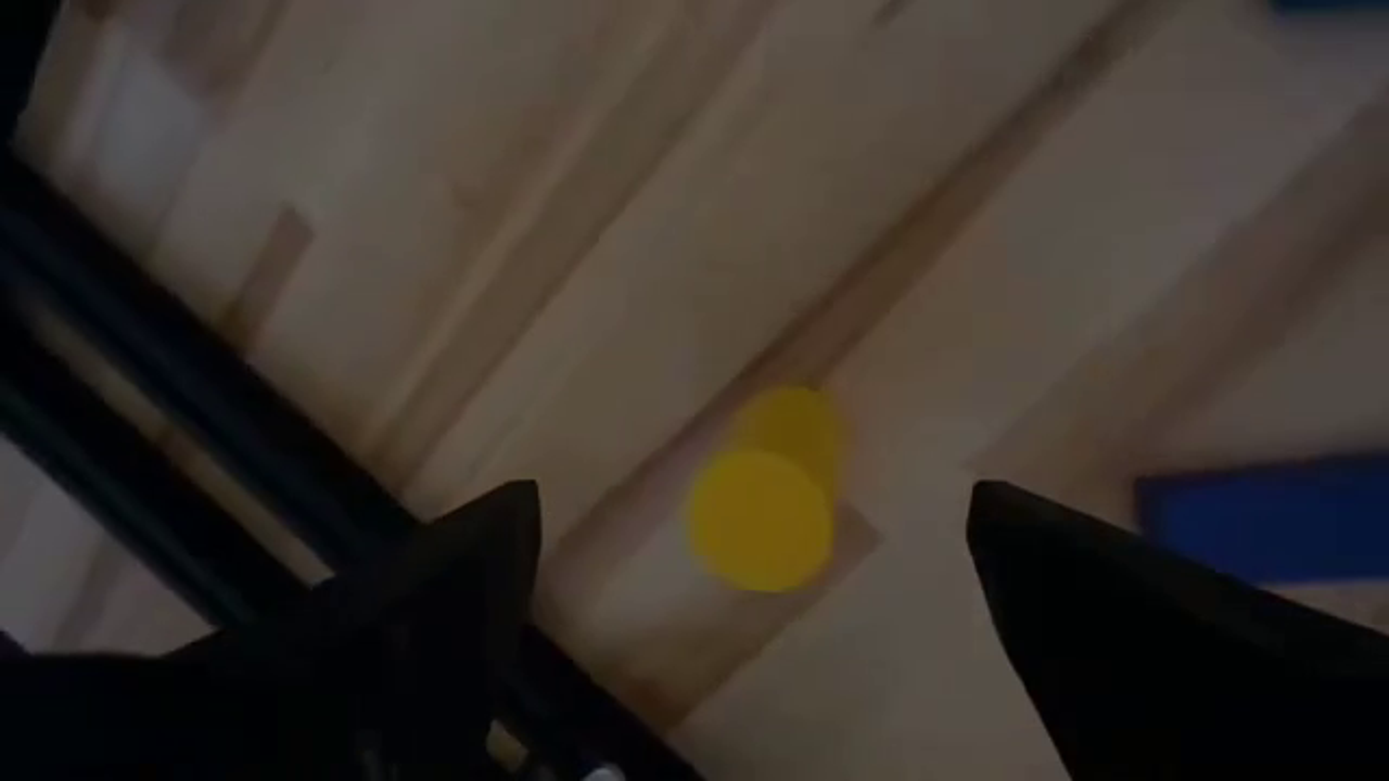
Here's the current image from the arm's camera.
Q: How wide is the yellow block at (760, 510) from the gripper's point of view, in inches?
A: About 1 inch.
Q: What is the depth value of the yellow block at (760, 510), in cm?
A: About 13 centimetres.
